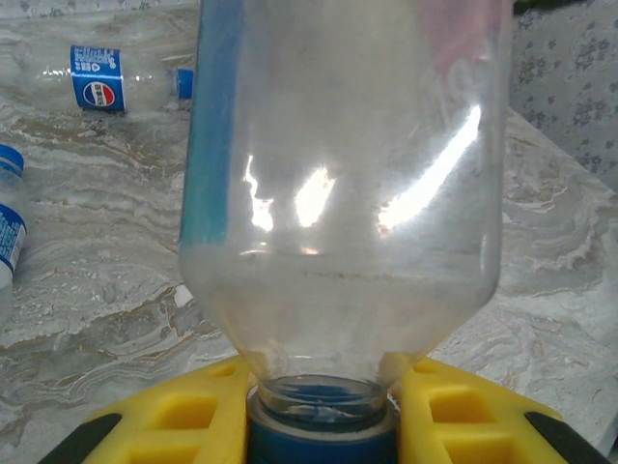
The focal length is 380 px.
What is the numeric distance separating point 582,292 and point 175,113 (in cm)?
49.2

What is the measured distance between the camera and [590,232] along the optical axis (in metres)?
0.477

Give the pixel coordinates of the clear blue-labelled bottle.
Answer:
(348, 193)

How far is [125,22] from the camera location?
493 mm

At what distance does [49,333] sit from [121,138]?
0.202 metres

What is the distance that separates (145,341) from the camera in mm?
277

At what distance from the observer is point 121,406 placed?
2.59 inches

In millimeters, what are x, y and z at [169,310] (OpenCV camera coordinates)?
(-112, 61, 294)

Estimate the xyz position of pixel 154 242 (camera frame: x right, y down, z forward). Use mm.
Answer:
(-136, 8, 324)

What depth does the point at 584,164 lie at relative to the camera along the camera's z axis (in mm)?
631

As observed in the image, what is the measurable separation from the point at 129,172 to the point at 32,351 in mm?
173

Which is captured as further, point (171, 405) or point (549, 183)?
point (549, 183)

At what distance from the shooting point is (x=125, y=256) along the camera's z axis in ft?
1.017

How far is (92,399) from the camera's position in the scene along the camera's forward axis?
0.814 ft

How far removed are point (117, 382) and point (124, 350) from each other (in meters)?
0.022

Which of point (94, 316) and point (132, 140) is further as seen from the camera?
point (132, 140)

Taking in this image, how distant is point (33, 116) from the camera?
36.9cm

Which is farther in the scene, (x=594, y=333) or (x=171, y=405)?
(x=594, y=333)
